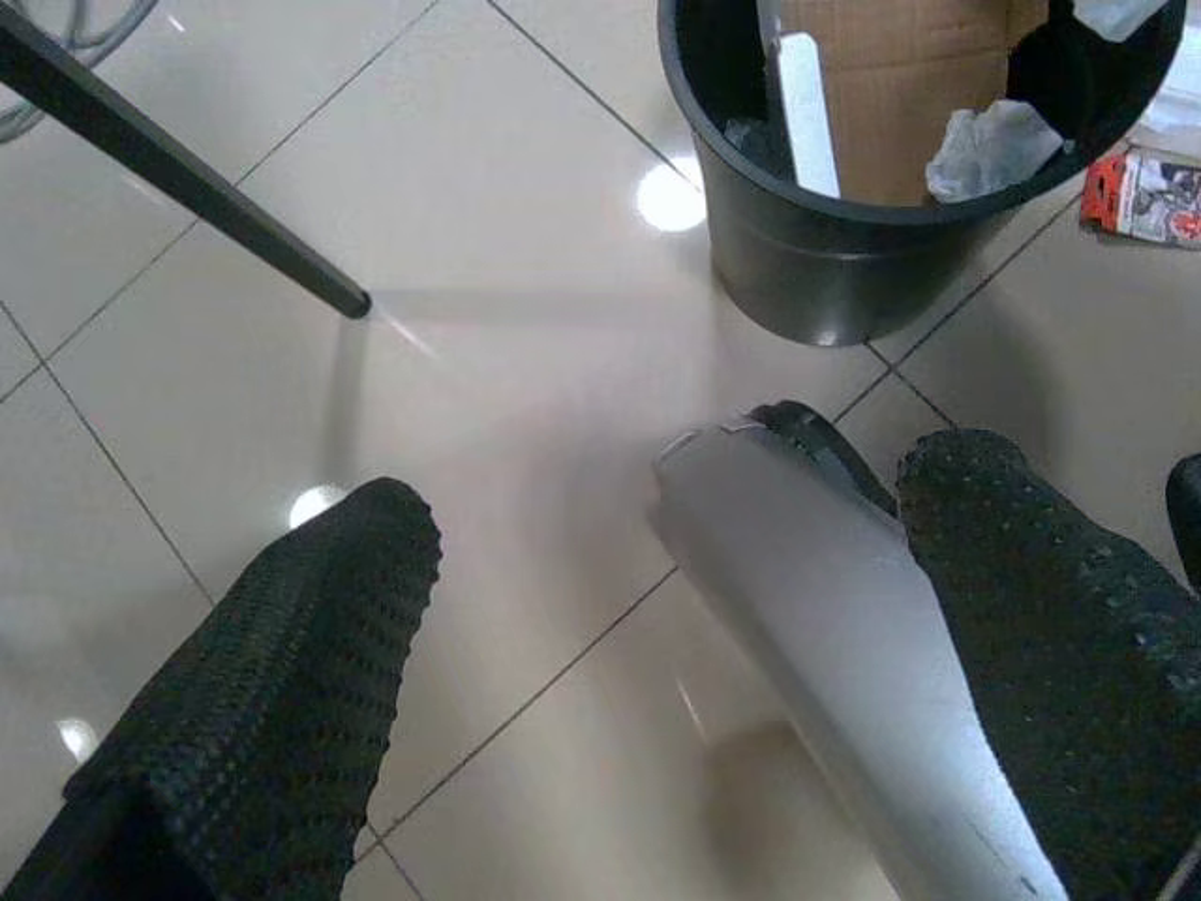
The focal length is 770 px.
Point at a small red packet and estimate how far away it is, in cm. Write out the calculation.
Pixel: (1140, 196)
Opposite edges: (1138, 237), (1155, 156)
Size in pixels = √((1155 − 1138)² + (237 − 156)²) = 83 px
True size ≈ 6.9 cm
Distance from the camera = focal length × true size ÷ size in pixels = 770 × 6.9 ÷ 83 = 64.0 cm
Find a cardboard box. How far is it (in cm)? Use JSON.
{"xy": [907, 64], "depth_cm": 47.5}
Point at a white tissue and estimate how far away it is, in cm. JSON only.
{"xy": [995, 149], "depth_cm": 44.8}
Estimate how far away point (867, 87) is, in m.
0.476
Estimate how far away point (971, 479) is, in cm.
8.6
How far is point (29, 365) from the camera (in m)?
0.749
